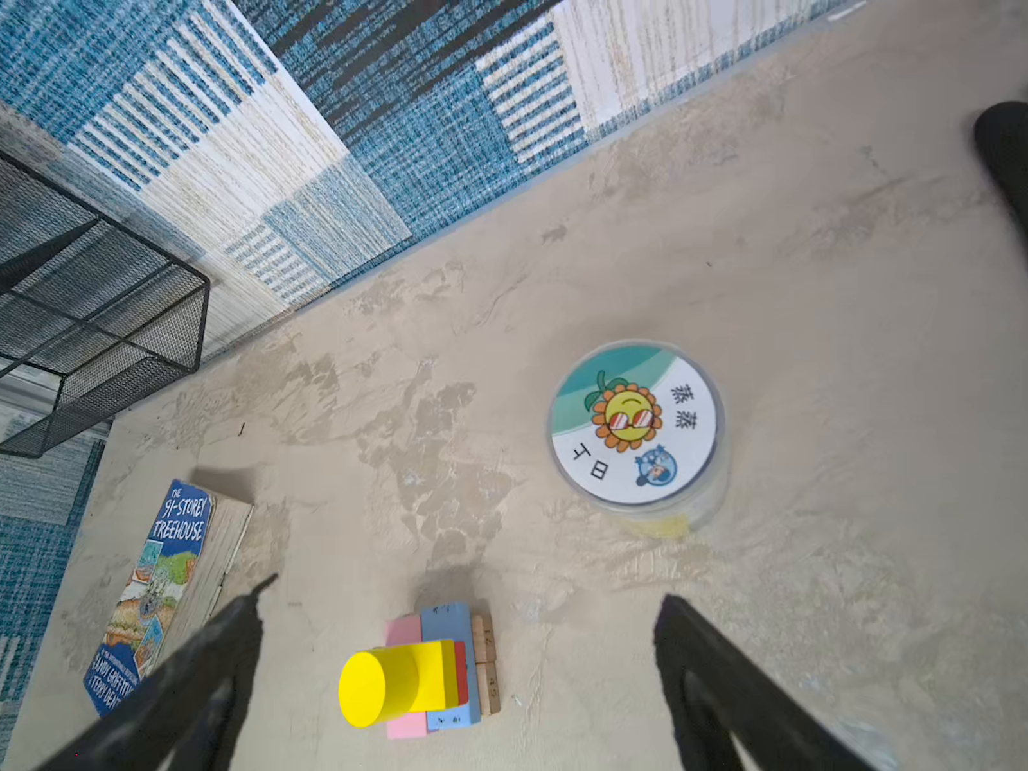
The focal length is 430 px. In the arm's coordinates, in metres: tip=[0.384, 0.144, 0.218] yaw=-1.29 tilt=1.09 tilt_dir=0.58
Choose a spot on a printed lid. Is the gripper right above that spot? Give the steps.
Printed lid: pixel (634, 421)
Spot straight below the gripper: (632, 645)
Error right in the image ≈ 0.035 m
Error up in the image ≈ 0.086 m
Image right, in the arm's axes = (cos(yaw), sin(yaw)) = (cos(-1.29), sin(-1.29)) = (0.277, -0.961)
Image up, in the arm's axes = (-sin(yaw), cos(yaw)) = (0.961, 0.277)
Move = error right × image right + error up × image up = 0.035 × (0.277, -0.961) + 0.086 × (0.961, 0.277) = (0.092, -0.010) m
New position = tip + move = (0.384, 0.144) + (0.092, -0.010) = (0.476, 0.134) m
Distance to move = √(0.092² + (-0.010)²) = 0.093 m
Lined up (within 0.02 m)? 0.093 ≥ 0.02, so no
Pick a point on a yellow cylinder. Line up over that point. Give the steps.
Yellow cylinder: pixel (376, 688)
Spot straight below the gripper: (632, 645)
Error right in the image ≈ -0.110 m
Error up in the image ≈ -0.016 m
Image right, in the arm's axes = (cos(yaw), sin(yaw)) = (cos(-1.29), sin(-1.29)) = (0.277, -0.961)
Image up, in the arm's axes = (-sin(yaw), cos(yaw)) = (0.961, 0.277)
Move = error right × image right + error up × image up = -0.110 × (0.277, -0.961) + (-0.016) × (0.961, 0.277) = (-0.046, 0.101) m
New position = tip + move = (0.384, 0.144) + (-0.046, 0.101) = (0.338, 0.245) m
Distance to move = √((-0.046)² + 0.101²) = 0.111 m
Lined up already (within 0.02 m)? 0.111 ≥ 0.02, so no
